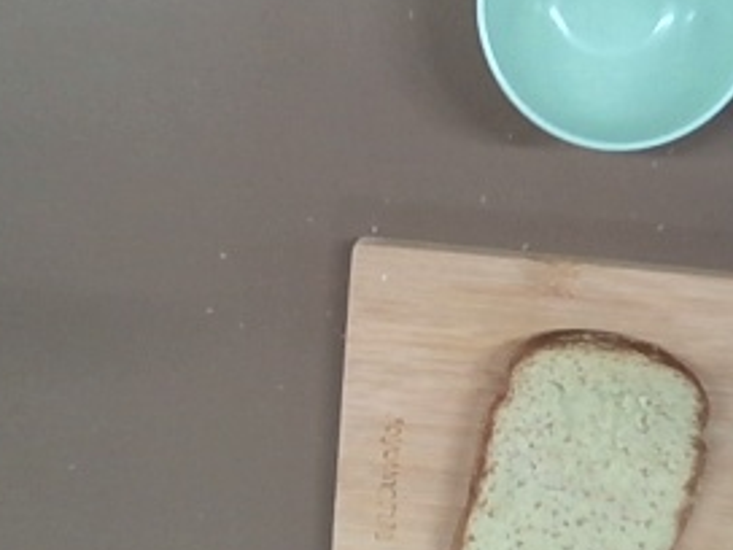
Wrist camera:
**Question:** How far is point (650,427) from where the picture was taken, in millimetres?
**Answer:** 493 mm or so.

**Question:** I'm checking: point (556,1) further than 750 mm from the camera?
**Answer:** no

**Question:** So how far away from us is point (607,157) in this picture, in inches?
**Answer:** Maybe 19.1 in.

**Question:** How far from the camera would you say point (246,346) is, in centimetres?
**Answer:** Somewhere near 53.4 cm.

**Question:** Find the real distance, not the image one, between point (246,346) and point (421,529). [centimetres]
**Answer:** Best guess: 12.9 cm.

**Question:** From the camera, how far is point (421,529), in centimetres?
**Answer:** About 53.6 cm.

